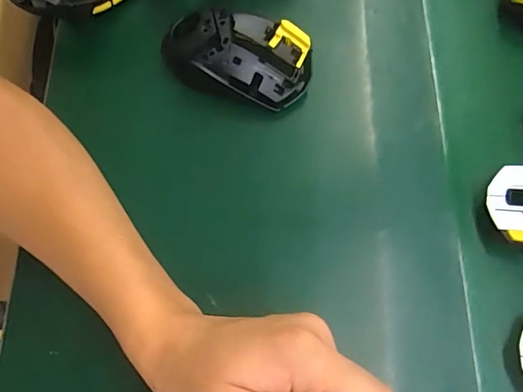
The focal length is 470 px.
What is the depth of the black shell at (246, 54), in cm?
35.4
